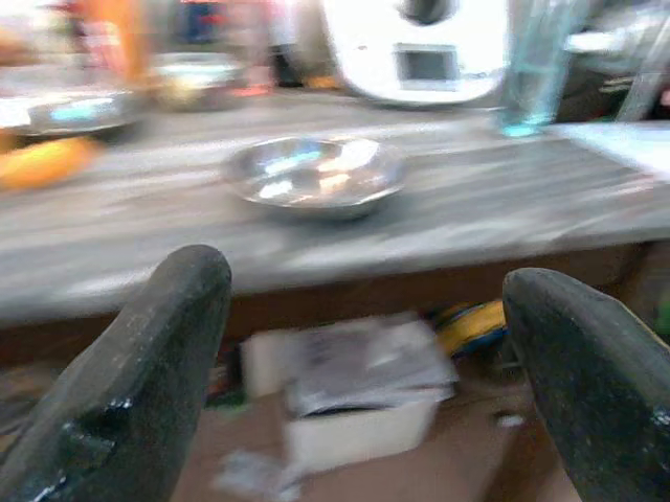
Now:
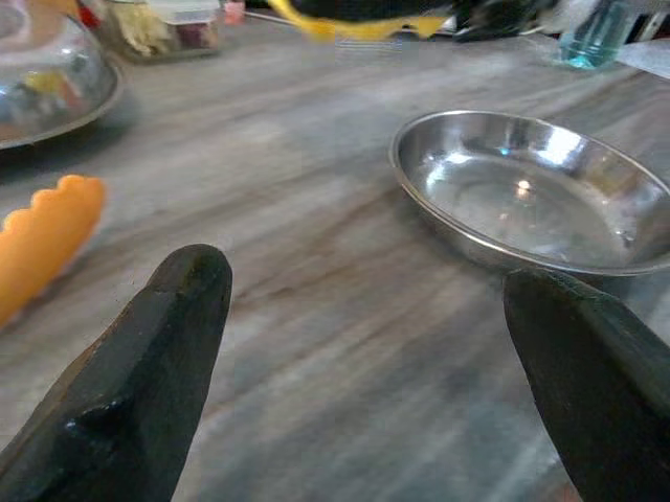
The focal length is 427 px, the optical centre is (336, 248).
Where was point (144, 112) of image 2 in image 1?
[149, 133]
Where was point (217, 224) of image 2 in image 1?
[132, 177]
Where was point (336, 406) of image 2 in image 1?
[110, 237]
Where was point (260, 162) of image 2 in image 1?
[184, 158]
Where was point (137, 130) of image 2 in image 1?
[136, 140]
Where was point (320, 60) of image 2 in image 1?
[288, 117]
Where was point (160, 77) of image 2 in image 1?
[175, 119]
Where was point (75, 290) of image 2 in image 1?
[47, 188]
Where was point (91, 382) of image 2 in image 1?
on the gripper
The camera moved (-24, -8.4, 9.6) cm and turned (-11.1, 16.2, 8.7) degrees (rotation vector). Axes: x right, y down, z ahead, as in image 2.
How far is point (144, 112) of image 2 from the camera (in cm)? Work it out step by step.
Match in image 1: (149, 133)
Lens distortion: small
With the camera's turn undone = (149, 133) rotated by (11.1, -16.2, -8.7) degrees = (-73, 53)
Disparity in x = -73 - 144 = -217 px
Pixels from centre = -73 - 336 = -409 px
Depth = (focal length · move right - pixels from centre · move ahead) / disparity = (427 · (-24) - (-409) · 9.6) / (-217) = (-10248 - (-3926.4)) / (-217) = -6321.6 / (-217) = 29.1 cm
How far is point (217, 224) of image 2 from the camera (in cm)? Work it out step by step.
Match in image 1: (132, 177)
Lens distortion: small
With the camera's turn undone = (132, 177) rotated by (11.1, -16.2, -8.7) degrees = (-81, 114)
Disparity in x = -81 - 217 = -298 px
Pixels from centre = -81 - 336 = -417 px
Depth = (focal length · move right - pixels from centre · move ahead) / disparity = (427 · (-24) - (-417) · 9.6) / (-298) = (-10248 - (-4003.2)) / (-298) = -6244.8 / (-298) = 21.0 cm
